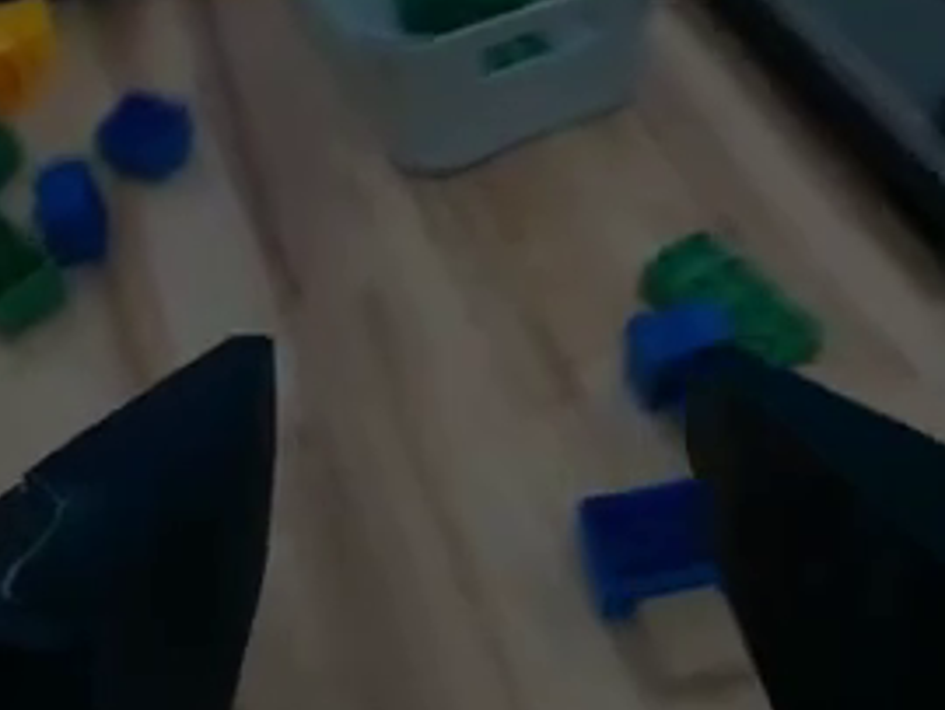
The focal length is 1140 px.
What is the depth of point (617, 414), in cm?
41.6
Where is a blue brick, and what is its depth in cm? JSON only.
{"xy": [645, 529], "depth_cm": 36.0}
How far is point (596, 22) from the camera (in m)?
0.475
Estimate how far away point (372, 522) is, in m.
0.393
